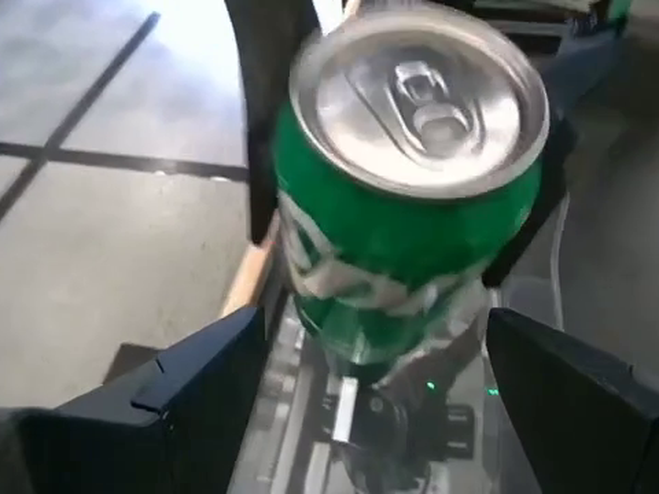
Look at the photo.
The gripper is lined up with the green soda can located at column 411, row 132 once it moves 0.005 meters right and 0.047 meters up.
